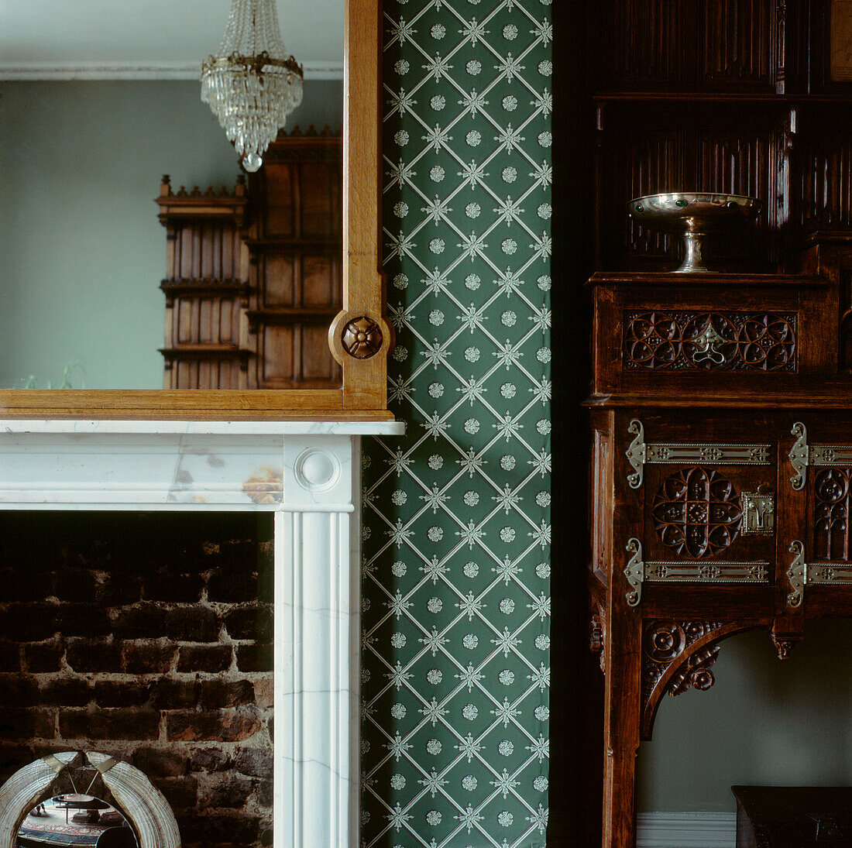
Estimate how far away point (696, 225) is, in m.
1.540
